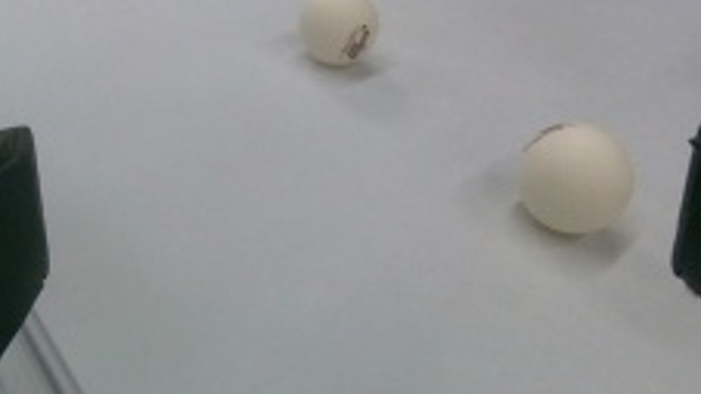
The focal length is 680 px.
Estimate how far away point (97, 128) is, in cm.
27.7
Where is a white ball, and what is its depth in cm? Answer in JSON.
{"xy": [578, 169], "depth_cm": 22.9}
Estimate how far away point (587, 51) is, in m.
0.399
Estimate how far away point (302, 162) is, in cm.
27.2
